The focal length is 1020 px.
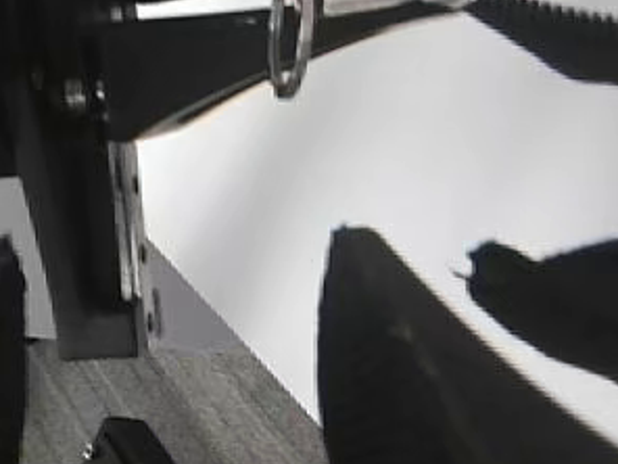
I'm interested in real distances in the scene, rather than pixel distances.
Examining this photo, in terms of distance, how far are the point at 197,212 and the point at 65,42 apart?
0.36 m

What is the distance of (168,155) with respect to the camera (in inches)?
22.95

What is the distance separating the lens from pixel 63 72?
0.20 metres

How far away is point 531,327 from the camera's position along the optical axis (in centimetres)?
16.7

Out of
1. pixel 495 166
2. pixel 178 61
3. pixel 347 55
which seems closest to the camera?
pixel 178 61

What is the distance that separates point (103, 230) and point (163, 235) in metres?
0.37

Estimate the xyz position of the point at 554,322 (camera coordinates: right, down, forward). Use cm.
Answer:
(3.6, 1.3, 16.3)

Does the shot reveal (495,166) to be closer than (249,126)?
Yes

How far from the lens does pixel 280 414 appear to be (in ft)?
4.93

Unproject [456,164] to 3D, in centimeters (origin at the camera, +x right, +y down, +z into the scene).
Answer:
(5.9, -2.8, 42.5)

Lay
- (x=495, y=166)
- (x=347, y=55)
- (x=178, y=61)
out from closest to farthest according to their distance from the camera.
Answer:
(x=178, y=61) < (x=495, y=166) < (x=347, y=55)

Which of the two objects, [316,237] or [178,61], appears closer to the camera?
[178,61]

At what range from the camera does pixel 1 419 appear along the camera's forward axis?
10.6 centimetres

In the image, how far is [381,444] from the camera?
0.323 feet

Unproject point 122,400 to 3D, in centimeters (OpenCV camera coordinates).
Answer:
(-32.7, 29.3, 181.6)

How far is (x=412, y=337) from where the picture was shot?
0.317 feet

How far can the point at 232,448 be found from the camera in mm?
1573

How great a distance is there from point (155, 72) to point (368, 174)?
0.27m

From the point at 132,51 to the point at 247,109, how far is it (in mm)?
335

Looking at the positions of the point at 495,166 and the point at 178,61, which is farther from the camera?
the point at 495,166

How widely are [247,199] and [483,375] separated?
43.5cm

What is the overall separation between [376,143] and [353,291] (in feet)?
1.17

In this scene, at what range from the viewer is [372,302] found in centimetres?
10.2
